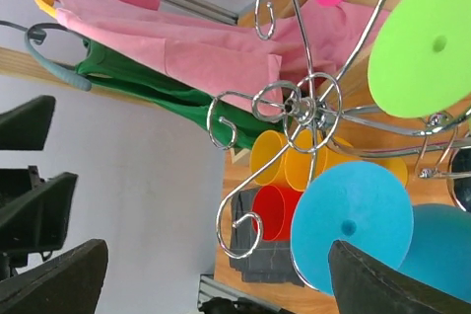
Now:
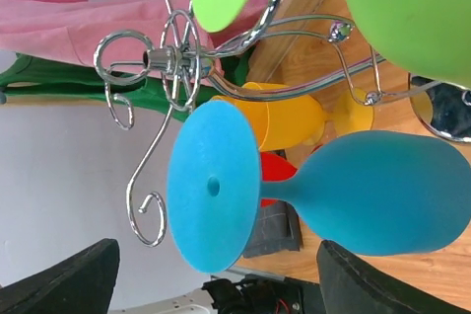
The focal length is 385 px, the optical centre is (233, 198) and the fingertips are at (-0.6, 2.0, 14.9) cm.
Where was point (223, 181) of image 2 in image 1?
[362, 225]
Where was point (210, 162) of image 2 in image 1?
[352, 208]
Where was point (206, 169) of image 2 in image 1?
[345, 212]
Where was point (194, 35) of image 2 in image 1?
[337, 98]
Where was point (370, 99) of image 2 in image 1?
[425, 173]
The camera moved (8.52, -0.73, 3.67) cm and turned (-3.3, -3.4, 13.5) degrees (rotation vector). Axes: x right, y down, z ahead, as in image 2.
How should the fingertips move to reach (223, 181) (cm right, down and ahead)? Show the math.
Match in image 1: (362, 225)
Lens distortion: small
Corrected for the turn = (362, 225) rotated by (3.3, 3.4, -13.5) degrees = (388, 169)
Disparity in x = 388 - 223 = 165 px
Pixels from centre = 388 - 233 = 155 px
Depth = (focal length * move right - pixels from centre * move ahead) / disparity = (385 * 8.52 - 155 * 3.67) / 165 = (3280.2 - 568.85) / 165 = 2711.35 / 165 = 16.4 cm
Right of the camera = (x - centre x) * depth / focal length = (223 - 233) * 16.4 / 385 = -0.4 cm
Down from the camera = (y - centre y) * depth / focal length = (181 - 198) * 16.4 / 385 = -0.7 cm
Offset = (right, down, depth) - fingertips = (-0.4, -0.7, 16.4) - (-0.6, 2.0, 14.9) = (0.2, -2.7, 1.5) cm
If I closed now, would that point be between the fingertips? no
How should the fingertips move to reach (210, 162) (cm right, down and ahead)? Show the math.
Match in image 1: (352, 208)
Lens distortion: small
Corrected for the turn = (352, 208) rotated by (3.3, 3.4, -13.5) degrees = (374, 155)
Disparity in x = 374 - 210 = 164 px
Pixels from centre = 374 - 233 = 141 px
Depth = (focal length * move right - pixels from centre * move ahead) / disparity = (385 * 8.52 - 141 * 3.67) / 164 = (3280.2 - 517.47) / 164 = 2762.73 / 164 = 16.8 cm
Right of the camera = (x - centre x) * depth / focal length = (210 - 233) * 16.8 / 385 = -1.0 cm
Down from the camera = (y - centre y) * depth / focal length = (162 - 198) * 16.8 / 385 = -1.6 cm
Offset = (right, down, depth) - fingertips = (-1.0, -1.6, 16.8) - (-0.6, 2.0, 14.9) = (-0.4, -3.6, 1.9) cm
If I closed now, would that point be between the fingertips? no
